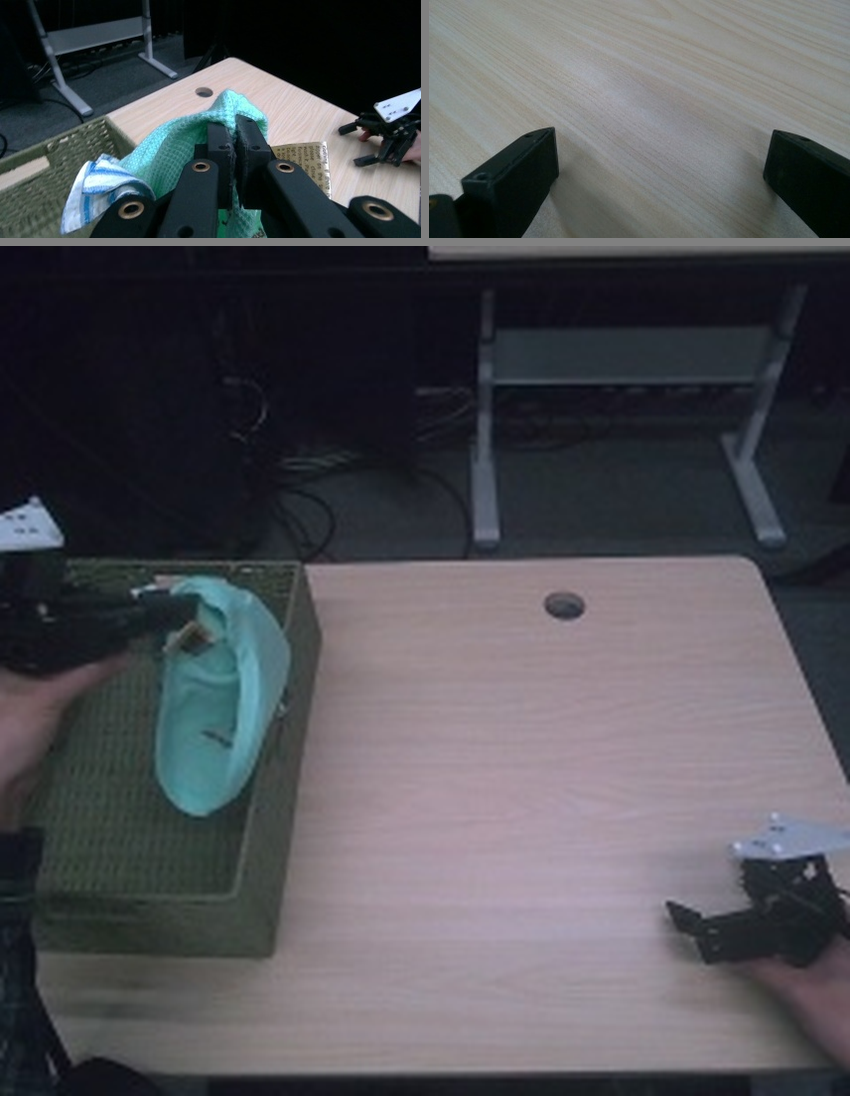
measured depth of the point at (59, 94):
1.56 meters
farthest of the point at (185, 36) and the point at (186, 185):
the point at (185, 36)
the point at (2, 127) observed depth:
1.29 meters
camera range to the point at (111, 58):
1.98 meters
